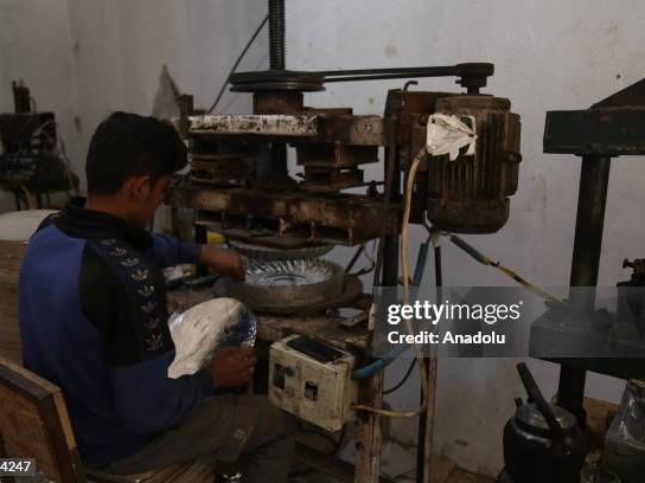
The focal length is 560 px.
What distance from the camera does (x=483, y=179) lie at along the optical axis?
1.24 m

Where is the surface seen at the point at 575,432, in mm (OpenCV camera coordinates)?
(473, 358, 1054)

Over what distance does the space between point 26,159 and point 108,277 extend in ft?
9.27

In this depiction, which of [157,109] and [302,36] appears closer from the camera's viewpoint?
[302,36]

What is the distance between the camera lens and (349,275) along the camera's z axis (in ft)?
6.06

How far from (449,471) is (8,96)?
12.0 ft

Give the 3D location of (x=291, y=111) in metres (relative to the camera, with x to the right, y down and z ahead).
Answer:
(-0.09, -0.36, 1.54)

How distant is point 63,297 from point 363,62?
1.53 m

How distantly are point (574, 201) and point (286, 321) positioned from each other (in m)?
1.05

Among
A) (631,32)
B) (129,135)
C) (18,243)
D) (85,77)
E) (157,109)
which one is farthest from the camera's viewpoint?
(85,77)

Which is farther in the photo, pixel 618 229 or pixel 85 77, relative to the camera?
pixel 85 77

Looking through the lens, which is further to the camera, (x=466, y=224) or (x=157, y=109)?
(x=157, y=109)

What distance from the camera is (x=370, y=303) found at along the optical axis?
5.48 feet

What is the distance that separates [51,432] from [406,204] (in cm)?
87

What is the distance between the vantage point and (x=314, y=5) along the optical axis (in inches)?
90.2

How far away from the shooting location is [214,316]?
4.92 ft

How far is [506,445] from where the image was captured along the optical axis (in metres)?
1.09

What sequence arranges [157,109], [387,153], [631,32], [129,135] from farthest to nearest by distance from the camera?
[157,109] > [631,32] > [387,153] > [129,135]

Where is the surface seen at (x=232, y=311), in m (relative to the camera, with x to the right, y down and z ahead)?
(-0.24, 0.19, 1.50)

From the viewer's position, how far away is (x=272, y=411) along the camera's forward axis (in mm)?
1447

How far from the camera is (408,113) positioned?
1.30 metres

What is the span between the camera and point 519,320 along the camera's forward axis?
1.85 metres

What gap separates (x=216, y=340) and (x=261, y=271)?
0.34m
